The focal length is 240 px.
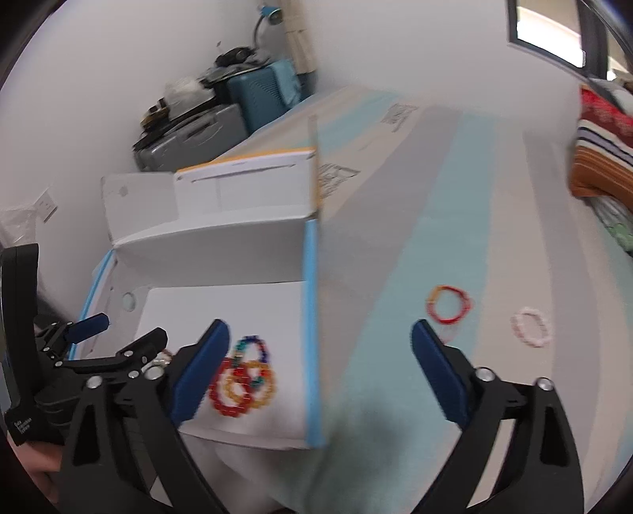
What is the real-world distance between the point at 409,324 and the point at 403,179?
0.369 meters

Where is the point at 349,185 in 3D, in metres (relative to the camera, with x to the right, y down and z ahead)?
(0.058, -0.162, 0.529)

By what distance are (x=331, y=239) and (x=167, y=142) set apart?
2.272 feet

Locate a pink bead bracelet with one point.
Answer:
[530, 328]

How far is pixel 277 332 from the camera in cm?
31.0

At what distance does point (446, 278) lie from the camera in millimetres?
337

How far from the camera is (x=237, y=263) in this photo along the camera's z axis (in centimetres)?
32.8

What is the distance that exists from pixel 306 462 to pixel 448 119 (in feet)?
3.566

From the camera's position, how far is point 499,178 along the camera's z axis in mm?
522

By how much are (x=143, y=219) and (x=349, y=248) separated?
0.392 metres

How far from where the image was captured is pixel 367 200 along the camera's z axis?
487 mm

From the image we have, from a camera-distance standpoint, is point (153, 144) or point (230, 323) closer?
point (230, 323)

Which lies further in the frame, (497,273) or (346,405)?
(497,273)

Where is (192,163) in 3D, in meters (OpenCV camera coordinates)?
(-0.482, -0.347, 0.756)

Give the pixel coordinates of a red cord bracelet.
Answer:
(449, 305)

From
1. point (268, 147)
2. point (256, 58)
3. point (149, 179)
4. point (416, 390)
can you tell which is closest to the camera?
point (416, 390)

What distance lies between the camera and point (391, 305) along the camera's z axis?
0.319 m

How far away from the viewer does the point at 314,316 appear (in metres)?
0.196

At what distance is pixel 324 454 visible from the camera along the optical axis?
205mm
